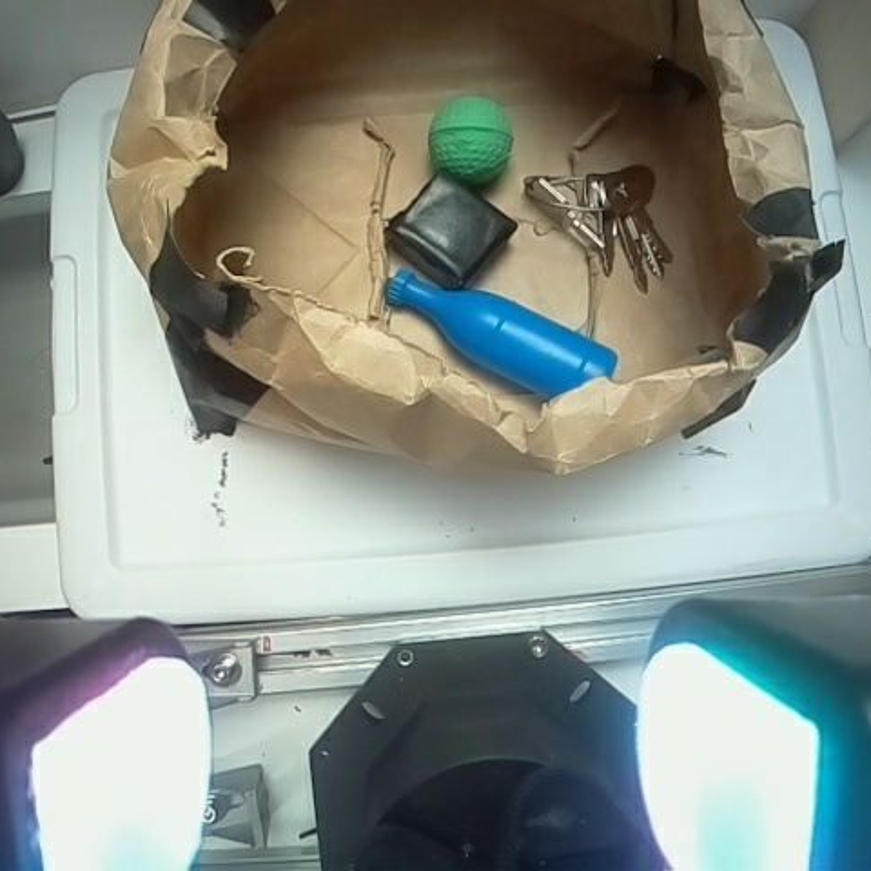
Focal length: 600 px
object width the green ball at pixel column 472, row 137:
3.9 cm
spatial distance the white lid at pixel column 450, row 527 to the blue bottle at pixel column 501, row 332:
9.4 cm
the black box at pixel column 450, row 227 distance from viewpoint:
27.9 cm
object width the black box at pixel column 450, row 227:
4.6 cm
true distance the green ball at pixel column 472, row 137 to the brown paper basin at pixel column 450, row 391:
15.6 cm
